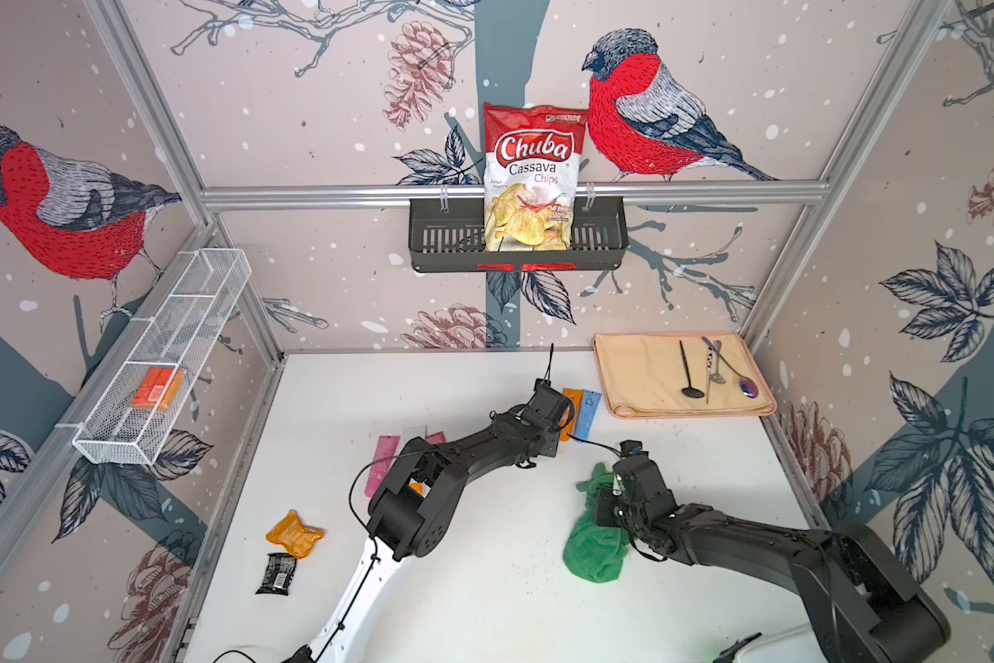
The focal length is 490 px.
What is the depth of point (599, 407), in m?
1.118
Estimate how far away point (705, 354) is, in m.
1.219
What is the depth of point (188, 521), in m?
0.930
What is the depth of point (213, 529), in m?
0.995
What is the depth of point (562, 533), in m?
0.921
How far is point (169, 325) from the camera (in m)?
0.874
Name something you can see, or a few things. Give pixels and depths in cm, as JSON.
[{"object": "Chuba cassava chips bag", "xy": [532, 154], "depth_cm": 86.4}, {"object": "patterned handle utensil", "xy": [711, 350], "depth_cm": 122.4}, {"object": "black spoon", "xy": [692, 392], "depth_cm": 113.5}, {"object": "orange packet in shelf", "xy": [156, 390], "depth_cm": 72.4}, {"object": "iridescent purple spoon", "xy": [749, 389], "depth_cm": 114.2}, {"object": "beige folded cloth", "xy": [642, 374], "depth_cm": 118.3}]
